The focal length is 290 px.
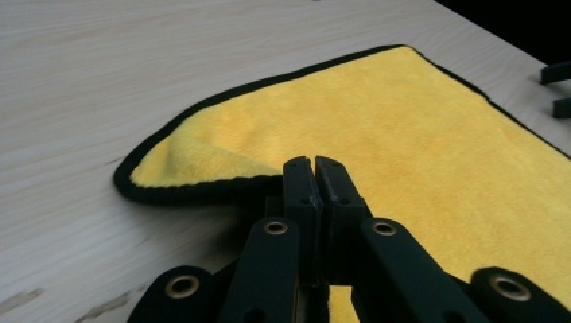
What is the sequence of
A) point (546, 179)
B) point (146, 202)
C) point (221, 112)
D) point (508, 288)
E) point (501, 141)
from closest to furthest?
point (508, 288) < point (146, 202) < point (221, 112) < point (546, 179) < point (501, 141)

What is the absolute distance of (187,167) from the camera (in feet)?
0.545

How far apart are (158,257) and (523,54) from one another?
1.866ft

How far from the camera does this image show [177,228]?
16.4 cm

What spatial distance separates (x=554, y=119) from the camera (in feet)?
1.117

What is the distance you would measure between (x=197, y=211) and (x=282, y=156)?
6.7cm

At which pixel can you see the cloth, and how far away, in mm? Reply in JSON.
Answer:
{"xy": [404, 121], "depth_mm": 267}

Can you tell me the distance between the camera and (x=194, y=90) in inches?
9.42

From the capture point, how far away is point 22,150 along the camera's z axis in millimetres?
174

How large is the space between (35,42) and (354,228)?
0.973 ft

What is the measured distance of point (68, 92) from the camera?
21.0 cm

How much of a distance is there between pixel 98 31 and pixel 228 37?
0.117 meters

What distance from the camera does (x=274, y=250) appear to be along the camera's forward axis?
63mm

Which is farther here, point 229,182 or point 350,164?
point 350,164

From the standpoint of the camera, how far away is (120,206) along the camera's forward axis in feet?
0.541

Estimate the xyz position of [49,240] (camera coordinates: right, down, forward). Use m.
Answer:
(-0.119, 0.040, 0.146)

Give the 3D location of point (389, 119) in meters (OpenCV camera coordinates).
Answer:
(0.094, -0.039, 0.264)

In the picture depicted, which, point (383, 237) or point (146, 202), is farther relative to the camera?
point (146, 202)
